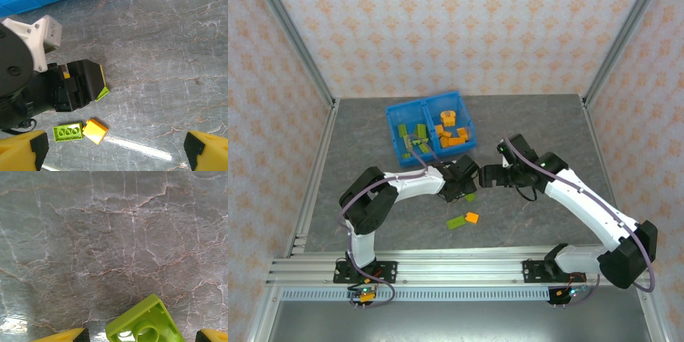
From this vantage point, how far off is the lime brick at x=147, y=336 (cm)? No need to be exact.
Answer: 10 centimeters
